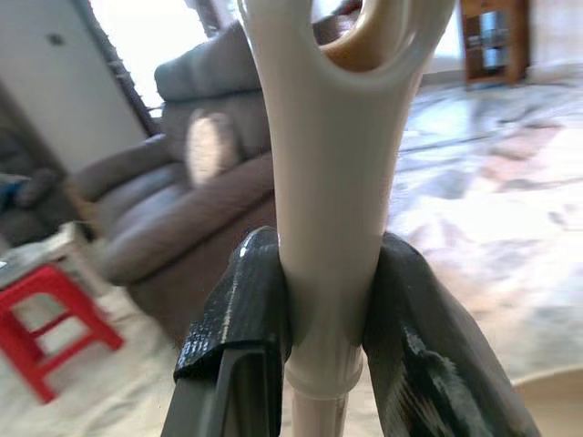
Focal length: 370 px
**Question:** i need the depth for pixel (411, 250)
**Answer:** 8.4 cm

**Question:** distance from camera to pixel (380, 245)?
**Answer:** 7.6 cm

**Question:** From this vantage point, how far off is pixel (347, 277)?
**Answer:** 7.3 cm

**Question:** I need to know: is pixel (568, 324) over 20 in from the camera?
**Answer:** Yes

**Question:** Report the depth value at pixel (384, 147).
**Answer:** 6.2 cm

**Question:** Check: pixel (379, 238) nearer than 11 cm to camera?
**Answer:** Yes

